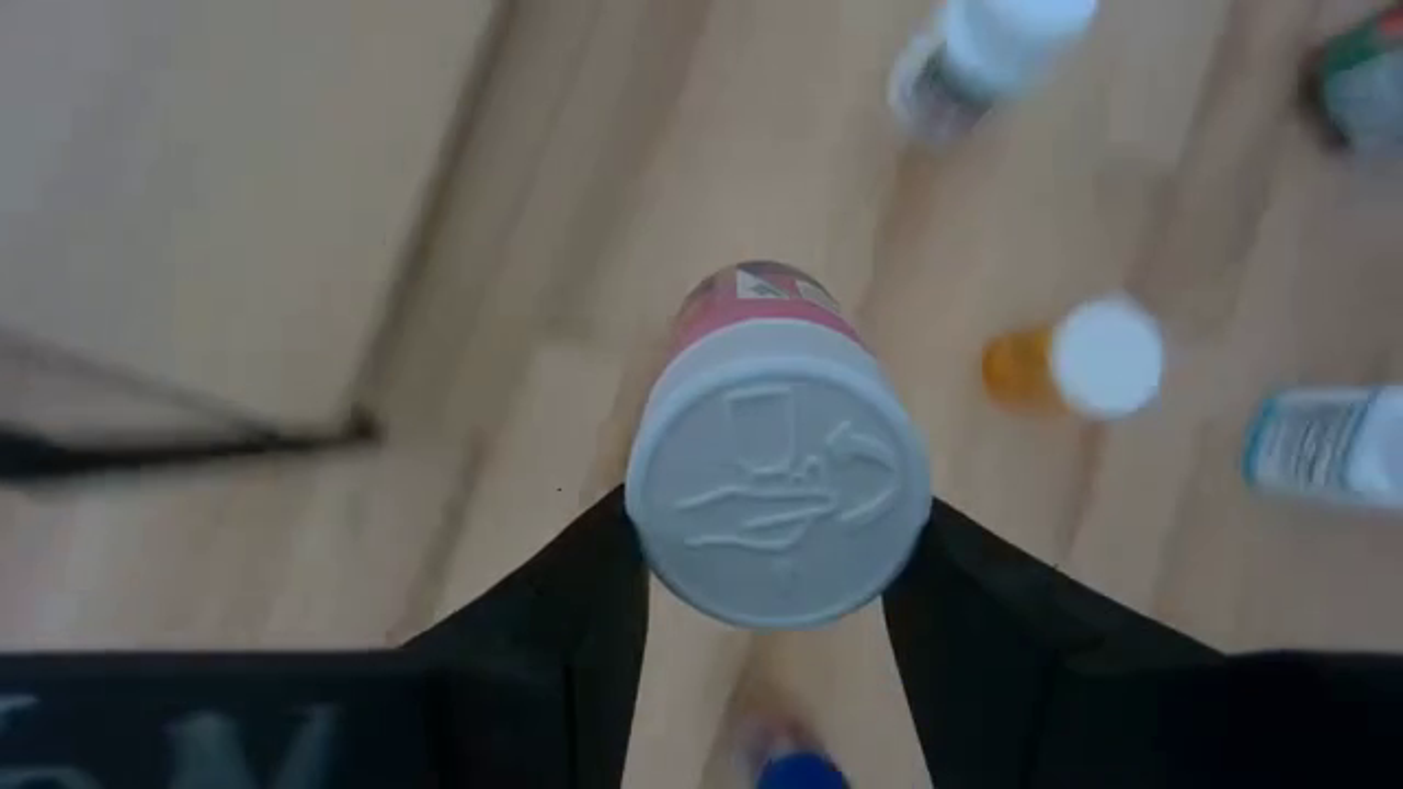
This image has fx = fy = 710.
**Based on this photo, what's the distance between the pink label at column 761, row 288 and the white cap at column 1108, row 342? Use a full sentence.**
In the real scene, the pink label at column 761, row 288 and the white cap at column 1108, row 342 are separated by 8.8 in, point to point.

**Which is nearest the camera out of the pink label and the white cap at column 1108, row 342? Use a full sentence.**
Checking the pink label against the white cap at column 1108, row 342, the one with less depth is the pink label.

**What's the grasp width for the white cap at column 1108, row 342? Use a full sentence.**
The white cap at column 1108, row 342 is approximately 1.7 in in width.

